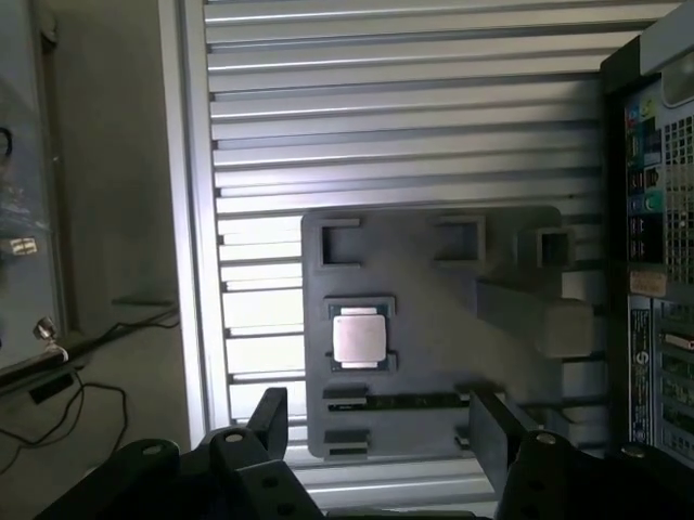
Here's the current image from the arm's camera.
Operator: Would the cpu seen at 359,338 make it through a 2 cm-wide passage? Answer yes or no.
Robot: No.
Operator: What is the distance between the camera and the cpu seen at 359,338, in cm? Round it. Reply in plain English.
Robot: The cpu seen at 359,338 is at a depth of 34 cm.
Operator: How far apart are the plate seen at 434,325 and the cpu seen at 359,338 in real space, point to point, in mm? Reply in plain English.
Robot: A string stretched from the plate seen at 434,325 to the cpu seen at 359,338 would measure 65 mm.
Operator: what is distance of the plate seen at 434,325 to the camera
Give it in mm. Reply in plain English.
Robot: In camera coordinates, the plate seen at 434,325 has a depth of 352 mm.
